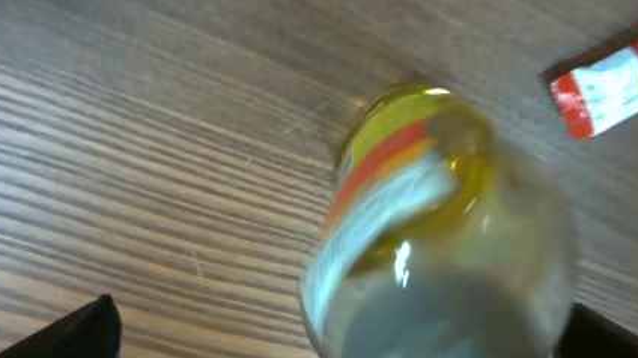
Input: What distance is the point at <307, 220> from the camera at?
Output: 22.9 cm
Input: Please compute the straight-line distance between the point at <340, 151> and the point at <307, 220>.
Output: 3.8 cm
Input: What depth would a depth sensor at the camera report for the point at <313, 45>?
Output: 19.4 cm
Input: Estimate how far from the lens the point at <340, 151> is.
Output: 21.4 cm
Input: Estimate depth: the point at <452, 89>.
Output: 20.3 cm
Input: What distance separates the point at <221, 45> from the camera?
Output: 19.3 cm
